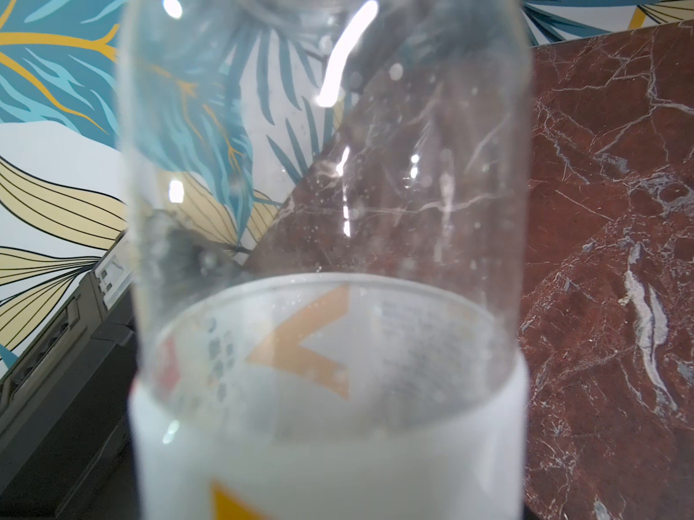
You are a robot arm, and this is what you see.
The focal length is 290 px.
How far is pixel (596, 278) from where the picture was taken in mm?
The range from the camera to pixel (596, 278) is 271 mm.
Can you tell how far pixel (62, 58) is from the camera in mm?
Measured from the camera, pixel (62, 58) is 356 mm away.
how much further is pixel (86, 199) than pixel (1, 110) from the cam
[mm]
The camera's distance to pixel (86, 199) is greater than its distance to pixel (1, 110) by 73 mm.
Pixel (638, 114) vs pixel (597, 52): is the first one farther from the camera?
No
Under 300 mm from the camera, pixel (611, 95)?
No
